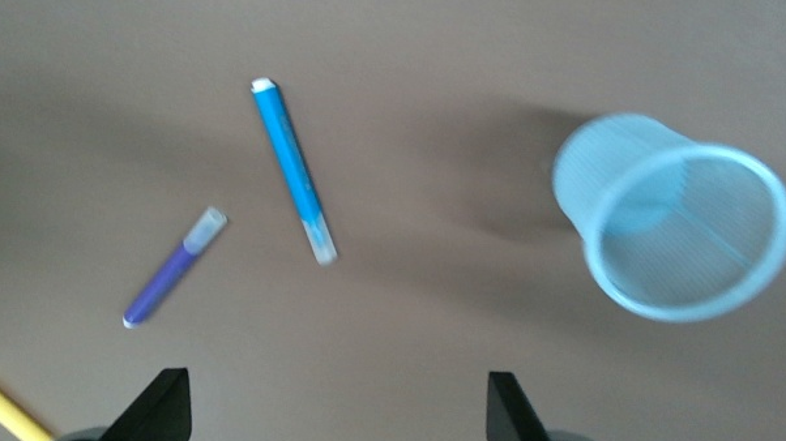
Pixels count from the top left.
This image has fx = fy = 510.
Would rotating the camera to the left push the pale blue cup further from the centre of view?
yes
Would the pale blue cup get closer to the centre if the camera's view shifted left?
no
